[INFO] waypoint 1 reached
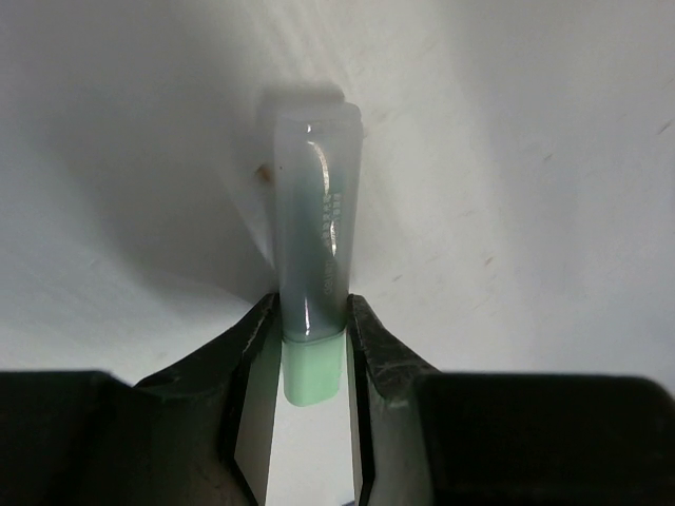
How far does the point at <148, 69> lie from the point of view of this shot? around 9.1 centimeters
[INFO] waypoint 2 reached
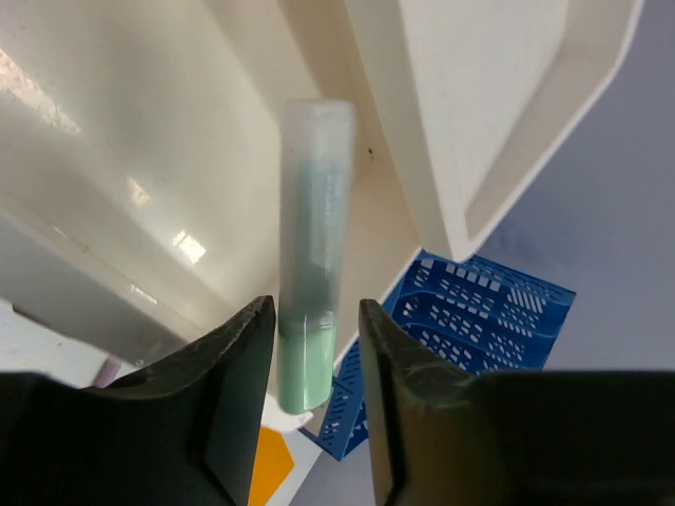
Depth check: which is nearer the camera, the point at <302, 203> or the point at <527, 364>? the point at <302, 203>
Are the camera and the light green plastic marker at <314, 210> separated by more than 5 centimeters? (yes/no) yes
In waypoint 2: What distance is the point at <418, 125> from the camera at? around 15.3 centimeters
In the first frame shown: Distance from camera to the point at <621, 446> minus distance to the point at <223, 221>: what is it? around -9.2 centimeters
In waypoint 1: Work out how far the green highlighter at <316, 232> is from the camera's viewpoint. around 12.2 centimeters
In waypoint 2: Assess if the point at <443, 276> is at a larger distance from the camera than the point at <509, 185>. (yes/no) yes
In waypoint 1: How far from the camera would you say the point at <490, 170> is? around 14.2 centimeters
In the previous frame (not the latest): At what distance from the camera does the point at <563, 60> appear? around 12.2 centimeters
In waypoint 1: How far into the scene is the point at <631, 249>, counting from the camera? around 20.3 centimeters
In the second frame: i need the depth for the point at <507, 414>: around 3.3 centimeters
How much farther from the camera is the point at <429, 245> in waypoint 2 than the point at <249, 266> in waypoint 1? 9.6 centimeters
